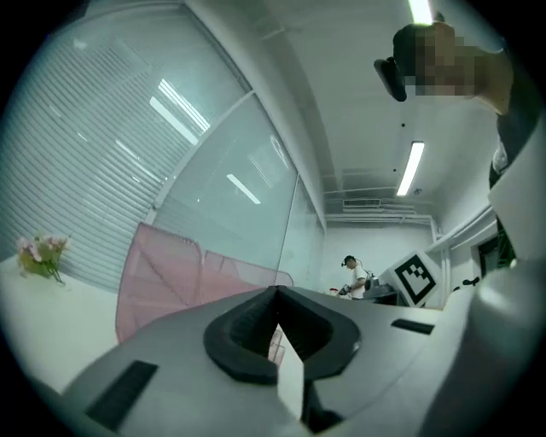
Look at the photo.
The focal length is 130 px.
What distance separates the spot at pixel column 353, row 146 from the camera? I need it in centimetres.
approximately 200.8 centimetres
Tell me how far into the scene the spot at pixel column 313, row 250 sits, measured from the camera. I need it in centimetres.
approximately 235.6 centimetres
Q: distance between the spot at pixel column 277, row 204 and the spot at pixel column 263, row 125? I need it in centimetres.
approximately 77.5 centimetres
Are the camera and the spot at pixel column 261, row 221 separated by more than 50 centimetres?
yes
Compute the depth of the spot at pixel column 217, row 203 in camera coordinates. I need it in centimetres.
approximately 68.7 centimetres
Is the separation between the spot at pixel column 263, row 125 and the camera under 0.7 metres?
no
